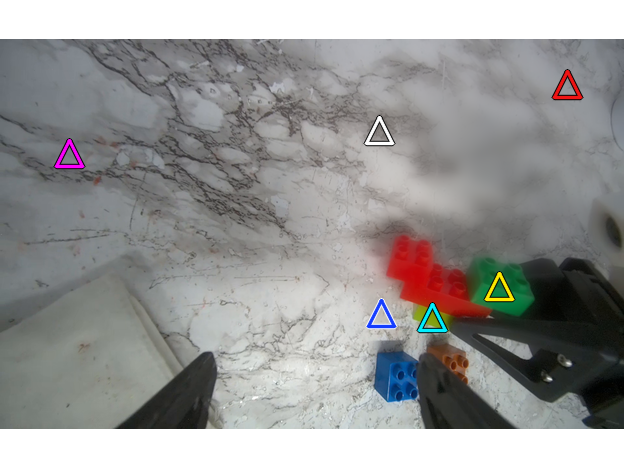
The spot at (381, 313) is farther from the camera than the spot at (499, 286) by 5.8 cm.
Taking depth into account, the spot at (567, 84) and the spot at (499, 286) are 39.2 cm apart.
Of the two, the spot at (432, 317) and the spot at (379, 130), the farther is the spot at (379, 130).
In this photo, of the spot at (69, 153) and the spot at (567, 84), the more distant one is the spot at (567, 84).
